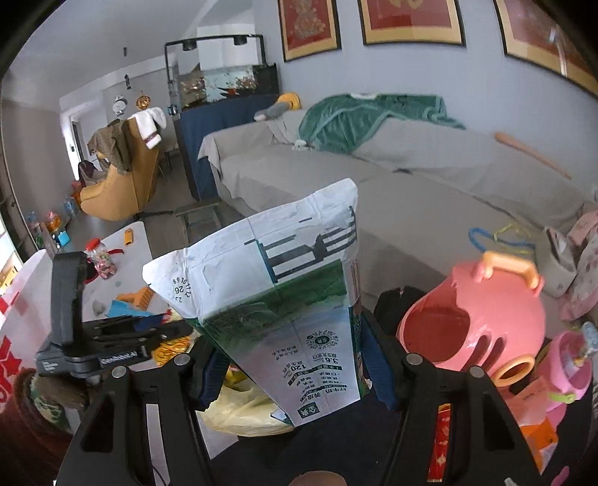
Estimate how far from the lens the black table @ 336,449 is. Measure in cm. A rough figure will do. Just the number.
Answer: 19
Estimate how far from the lens the point at 344,64 is. Measure in cm. A rough figure will do. Just the number.
Answer: 120
Estimate how far from the lens the point at 144,139 is. Measure in cm. A rough figure will do. Just the number.
Answer: 116
Estimate how far from the lens the point at 172,103 is. Measure in cm. A rough figure will do. Just the number.
Answer: 152
Estimate how far from the lens the point at 262,209 is. Measure in cm. A rough figure will do. Just the number.
Answer: 122
